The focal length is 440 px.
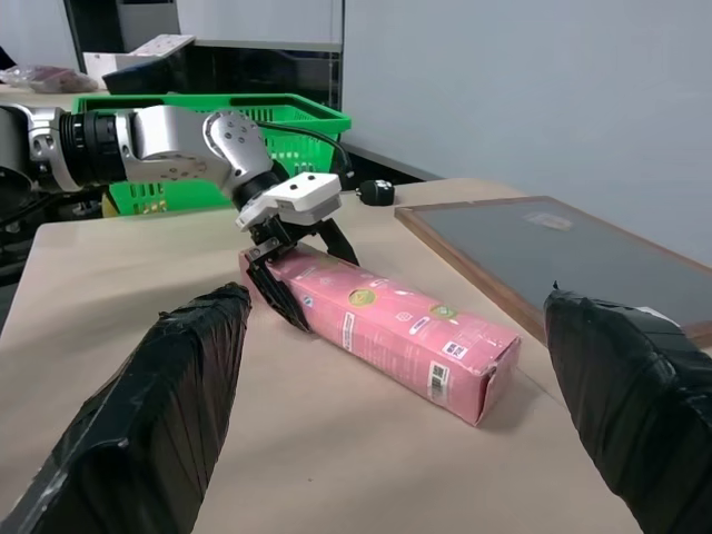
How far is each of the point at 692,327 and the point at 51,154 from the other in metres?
0.542

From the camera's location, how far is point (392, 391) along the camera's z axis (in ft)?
1.015

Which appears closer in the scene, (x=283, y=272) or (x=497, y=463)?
(x=497, y=463)

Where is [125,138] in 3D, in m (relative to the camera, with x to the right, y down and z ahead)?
(-0.170, -0.096, 0.328)

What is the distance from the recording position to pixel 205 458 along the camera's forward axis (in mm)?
74

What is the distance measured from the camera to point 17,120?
31.1 centimetres

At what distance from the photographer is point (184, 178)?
1.176 feet

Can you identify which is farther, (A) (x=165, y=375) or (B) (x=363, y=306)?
(B) (x=363, y=306)

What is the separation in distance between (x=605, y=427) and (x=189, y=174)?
0.347 meters

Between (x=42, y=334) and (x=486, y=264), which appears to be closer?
(x=42, y=334)

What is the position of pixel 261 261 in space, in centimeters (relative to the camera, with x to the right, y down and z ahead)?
(-7.7, -0.3, 37.8)

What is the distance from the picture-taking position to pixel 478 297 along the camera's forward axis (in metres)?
0.444

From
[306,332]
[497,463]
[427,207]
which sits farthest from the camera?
[427,207]

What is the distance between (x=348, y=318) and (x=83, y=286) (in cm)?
26.9

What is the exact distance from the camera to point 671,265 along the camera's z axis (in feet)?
1.629

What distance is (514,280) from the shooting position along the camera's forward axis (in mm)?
450

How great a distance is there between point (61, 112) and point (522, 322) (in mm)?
416

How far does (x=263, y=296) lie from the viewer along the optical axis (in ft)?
1.269

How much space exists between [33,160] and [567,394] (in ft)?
1.209

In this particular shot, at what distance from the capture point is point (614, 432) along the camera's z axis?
0.073 meters

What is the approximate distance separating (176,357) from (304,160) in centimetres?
66.1

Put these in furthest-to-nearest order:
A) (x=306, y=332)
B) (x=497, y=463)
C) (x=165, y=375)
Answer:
1. (x=306, y=332)
2. (x=497, y=463)
3. (x=165, y=375)

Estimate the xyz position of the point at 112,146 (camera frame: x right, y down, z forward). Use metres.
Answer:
(-0.179, -0.090, 0.327)
